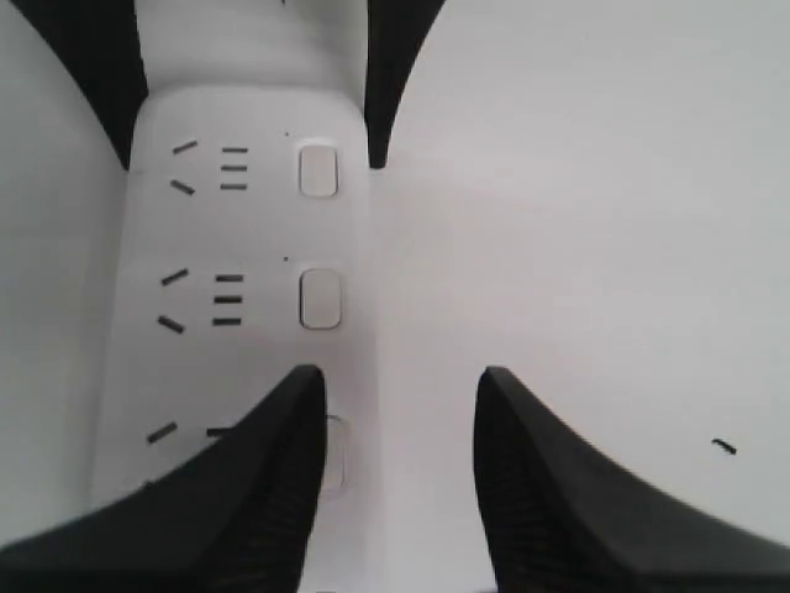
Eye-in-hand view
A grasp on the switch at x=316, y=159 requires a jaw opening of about 1.2 centimetres.
